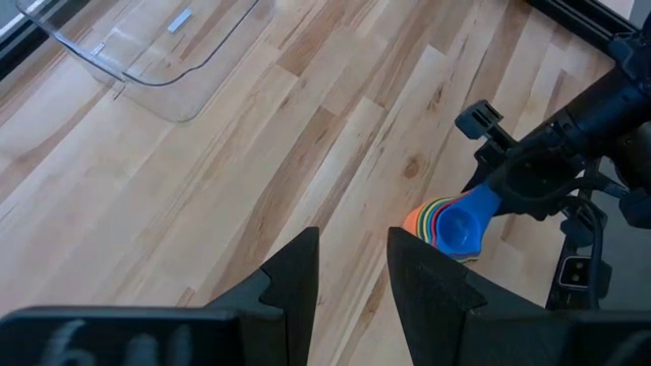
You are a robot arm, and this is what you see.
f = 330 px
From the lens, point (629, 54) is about 26 centimetres away.
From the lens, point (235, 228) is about 39 centimetres away.
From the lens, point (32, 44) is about 39 centimetres away.
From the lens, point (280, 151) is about 42 centimetres away.
